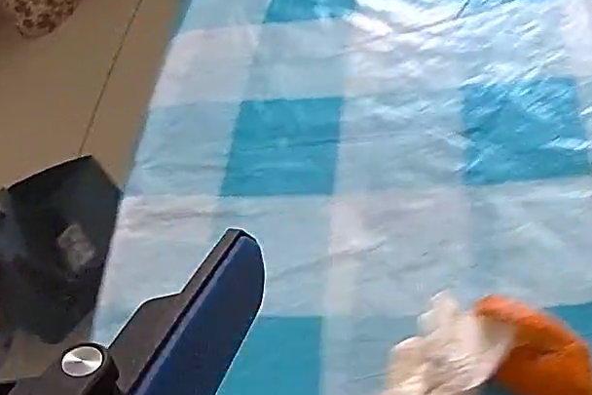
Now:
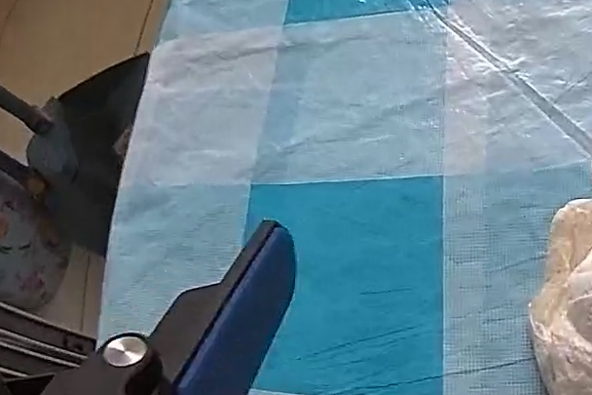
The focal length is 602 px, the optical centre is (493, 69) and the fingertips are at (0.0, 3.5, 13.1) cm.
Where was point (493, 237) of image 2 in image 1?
[354, 358]
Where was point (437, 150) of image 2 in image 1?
[321, 298]
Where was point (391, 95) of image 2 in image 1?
[292, 258]
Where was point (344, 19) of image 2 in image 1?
[262, 197]
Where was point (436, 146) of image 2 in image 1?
[320, 296]
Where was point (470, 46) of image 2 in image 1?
[347, 226]
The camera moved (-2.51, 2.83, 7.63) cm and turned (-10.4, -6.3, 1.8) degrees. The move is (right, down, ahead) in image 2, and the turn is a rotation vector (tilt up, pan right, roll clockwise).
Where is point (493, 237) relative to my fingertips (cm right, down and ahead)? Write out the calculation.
Match in image 1: (354, 358)
Lens distortion: too large to triangulate
Depth by eye: about 14.0 cm
Right of the camera = (x - centre x) * depth / focal length = (493 - 493) * 14.0 / 602 = 0.0 cm
Down from the camera = (y - centre y) * depth / focal length = (237 - 69) * 14.0 / 602 = 3.9 cm
From the fingertips = (right, down, depth) - fingertips = (0.0, 3.9, 14.0) - (0.0, 3.5, 13.1) = (0.0, 0.4, 0.9) cm
Between the fingers? maybe
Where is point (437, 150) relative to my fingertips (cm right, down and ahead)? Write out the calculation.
Match in image 1: (321, 298)
Lens distortion: too large to triangulate
Depth by eye: about 15.6 cm
Right of the camera = (x - centre x) * depth / focal length = (437 - 493) * 15.6 / 602 = -1.5 cm
Down from the camera = (y - centre y) * depth / focal length = (150 - 69) * 15.6 / 602 = 2.1 cm
From the fingertips = (right, down, depth) - fingertips = (-1.5, 2.1, 15.6) - (0.0, 3.5, 13.1) = (-1.5, -1.4, 2.5) cm
Between the fingers? no
